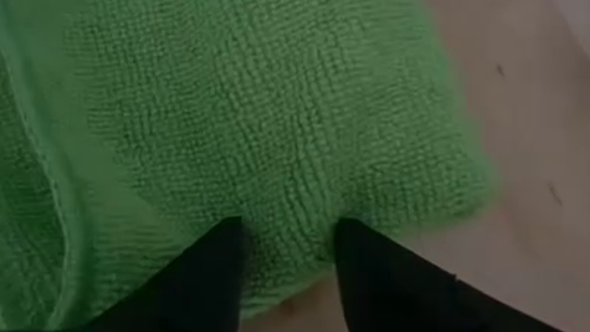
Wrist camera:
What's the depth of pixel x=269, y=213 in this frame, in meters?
The camera is 0.108 m from pixel x=269, y=213.
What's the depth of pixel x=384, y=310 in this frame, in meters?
The camera is 0.080 m from pixel x=384, y=310.
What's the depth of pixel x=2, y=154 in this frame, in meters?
The camera is 0.106 m from pixel x=2, y=154.
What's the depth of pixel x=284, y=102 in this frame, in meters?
The camera is 0.111 m from pixel x=284, y=102.
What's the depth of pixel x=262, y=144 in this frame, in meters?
The camera is 0.109 m from pixel x=262, y=144.
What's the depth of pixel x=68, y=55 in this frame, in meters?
The camera is 0.112 m from pixel x=68, y=55.
